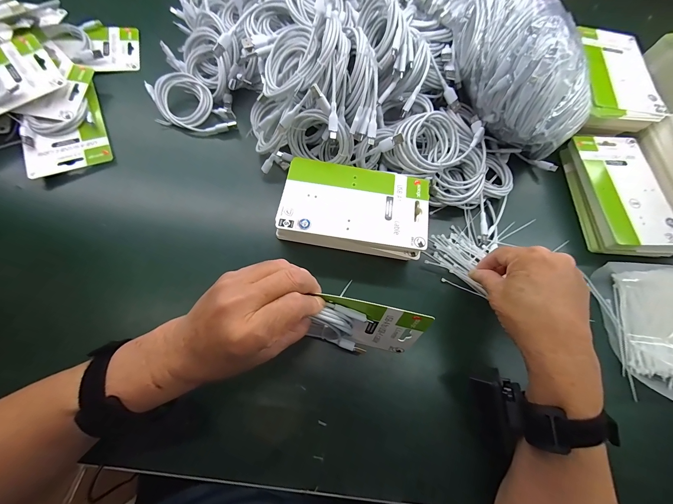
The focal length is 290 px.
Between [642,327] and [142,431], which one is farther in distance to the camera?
[642,327]

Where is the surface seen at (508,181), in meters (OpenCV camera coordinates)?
(0.254, -0.104, 0.420)

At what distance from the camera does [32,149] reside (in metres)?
0.388

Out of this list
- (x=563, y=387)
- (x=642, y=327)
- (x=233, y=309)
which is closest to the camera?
(x=233, y=309)

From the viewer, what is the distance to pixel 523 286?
26.1cm

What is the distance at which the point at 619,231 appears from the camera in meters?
0.387

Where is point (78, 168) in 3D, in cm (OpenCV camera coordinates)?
(-35.7, -11.5, 39.5)

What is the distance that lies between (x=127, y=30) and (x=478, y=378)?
731 mm

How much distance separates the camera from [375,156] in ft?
1.326

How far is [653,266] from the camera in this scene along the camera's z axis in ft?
1.222

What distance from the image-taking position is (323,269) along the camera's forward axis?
391 millimetres

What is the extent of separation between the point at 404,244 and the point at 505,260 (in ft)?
0.346

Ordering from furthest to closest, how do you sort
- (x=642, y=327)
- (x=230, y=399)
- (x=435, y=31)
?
(x=435, y=31) > (x=642, y=327) > (x=230, y=399)

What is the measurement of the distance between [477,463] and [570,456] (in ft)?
0.279

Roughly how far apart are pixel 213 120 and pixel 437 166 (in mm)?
344

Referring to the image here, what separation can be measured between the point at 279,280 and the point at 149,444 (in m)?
0.208

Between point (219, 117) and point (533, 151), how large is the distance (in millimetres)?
477

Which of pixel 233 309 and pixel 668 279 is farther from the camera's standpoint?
pixel 668 279

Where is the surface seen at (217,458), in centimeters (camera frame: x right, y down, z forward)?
(-12.0, 21.0, 28.9)

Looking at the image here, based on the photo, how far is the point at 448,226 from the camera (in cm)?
40.7

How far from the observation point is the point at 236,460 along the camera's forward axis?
0.291 m

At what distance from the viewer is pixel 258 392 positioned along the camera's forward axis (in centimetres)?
31.2

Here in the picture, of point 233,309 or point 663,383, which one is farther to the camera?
point 663,383
